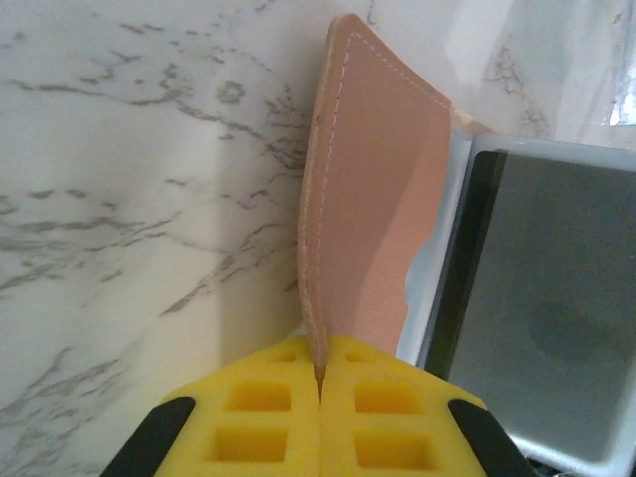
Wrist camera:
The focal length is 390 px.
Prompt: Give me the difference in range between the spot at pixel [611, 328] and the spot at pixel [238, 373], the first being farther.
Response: Close to 0.041 m.

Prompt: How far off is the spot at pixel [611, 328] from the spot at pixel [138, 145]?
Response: I'd say 0.133 m.

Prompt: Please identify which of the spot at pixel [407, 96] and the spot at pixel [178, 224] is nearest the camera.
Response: The spot at pixel [178, 224] is closer to the camera.

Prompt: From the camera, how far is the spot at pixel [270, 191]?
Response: Approximately 0.081 m.

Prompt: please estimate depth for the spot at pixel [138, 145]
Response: Looks like 0.061 m.

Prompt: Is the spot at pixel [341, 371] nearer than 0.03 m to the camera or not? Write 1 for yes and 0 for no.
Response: 0

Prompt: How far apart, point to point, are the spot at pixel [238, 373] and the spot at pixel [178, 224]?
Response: 0.030 m or so.

